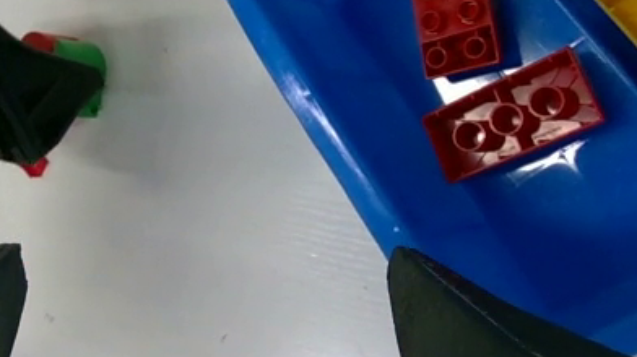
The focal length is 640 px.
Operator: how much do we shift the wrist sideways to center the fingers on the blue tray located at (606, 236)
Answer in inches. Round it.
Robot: 6 in to the right
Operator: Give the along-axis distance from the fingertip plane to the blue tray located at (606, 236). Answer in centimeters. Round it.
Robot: about 7 cm
